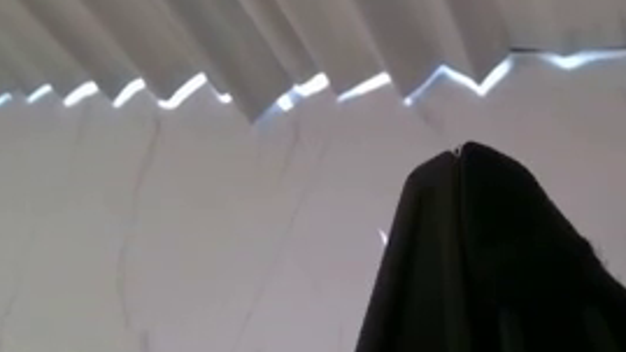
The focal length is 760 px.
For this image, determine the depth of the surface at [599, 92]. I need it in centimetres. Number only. 149.8
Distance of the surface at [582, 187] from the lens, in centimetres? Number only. 138.9
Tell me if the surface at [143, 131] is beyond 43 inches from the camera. Yes
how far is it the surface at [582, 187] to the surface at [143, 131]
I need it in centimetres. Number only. 117.4
